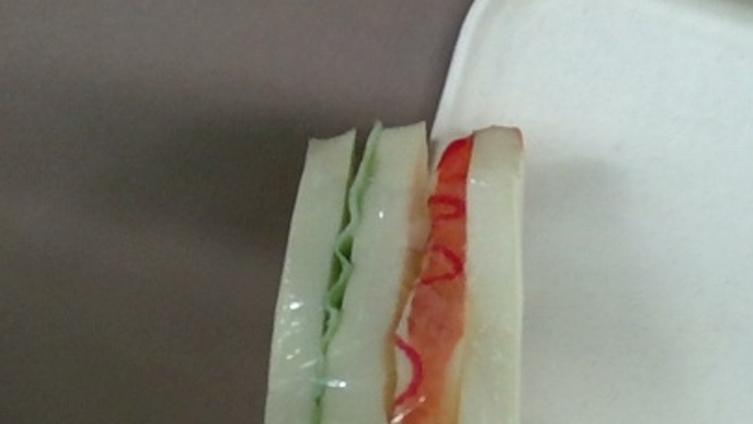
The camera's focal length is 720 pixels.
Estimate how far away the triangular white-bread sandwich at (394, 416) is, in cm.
13.2
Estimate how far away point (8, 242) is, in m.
0.214
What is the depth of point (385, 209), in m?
0.150
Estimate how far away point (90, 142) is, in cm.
20.6
